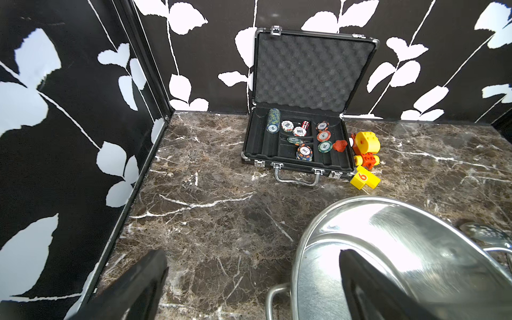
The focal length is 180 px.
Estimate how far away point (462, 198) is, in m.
0.45
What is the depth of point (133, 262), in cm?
35.4
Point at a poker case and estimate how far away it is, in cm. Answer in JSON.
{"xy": [310, 67], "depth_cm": 49.3}
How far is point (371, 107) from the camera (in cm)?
62.9
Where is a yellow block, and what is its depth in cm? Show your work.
Position in the image: (367, 141)
Endpoints: (367, 131), (368, 152)
Size in the image = √((368 - 367)² + (152 - 131)²) = 21 px
Actual size ≈ 5.3 cm
Depth = focal length × actual size / size in the image = 180 × 5.3 / 21 = 45.4 cm
